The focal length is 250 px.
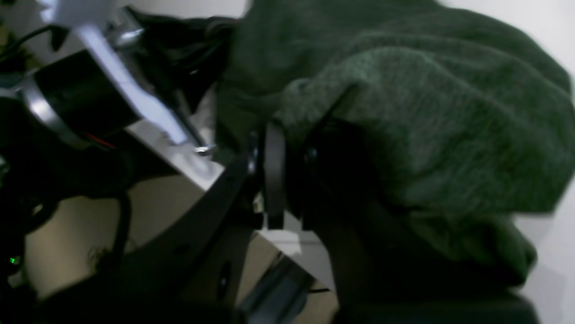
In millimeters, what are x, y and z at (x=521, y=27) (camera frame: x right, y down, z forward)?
(149, -86, 154)

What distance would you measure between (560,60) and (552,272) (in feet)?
0.471

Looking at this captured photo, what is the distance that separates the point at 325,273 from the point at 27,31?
0.625 m

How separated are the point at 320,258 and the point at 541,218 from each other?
175 mm

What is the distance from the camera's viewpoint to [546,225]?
16.7 cm

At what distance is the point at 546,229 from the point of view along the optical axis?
0.168 meters

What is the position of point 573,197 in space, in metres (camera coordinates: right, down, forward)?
(0.188, 0.023, 0.158)

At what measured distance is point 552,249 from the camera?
168 millimetres

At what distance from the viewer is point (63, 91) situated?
0.584 ft

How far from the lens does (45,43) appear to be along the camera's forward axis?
1.307ft

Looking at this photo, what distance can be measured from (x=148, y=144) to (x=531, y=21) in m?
0.395

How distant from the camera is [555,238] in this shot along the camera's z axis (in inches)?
6.55

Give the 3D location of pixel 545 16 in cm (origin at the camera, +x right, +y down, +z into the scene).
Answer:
(16.0, -9.0, 14.9)

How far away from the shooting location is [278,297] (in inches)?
11.97

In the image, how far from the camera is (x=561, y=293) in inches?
6.67

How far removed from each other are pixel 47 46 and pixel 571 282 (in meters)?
0.691

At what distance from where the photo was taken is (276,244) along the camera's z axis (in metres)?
0.268
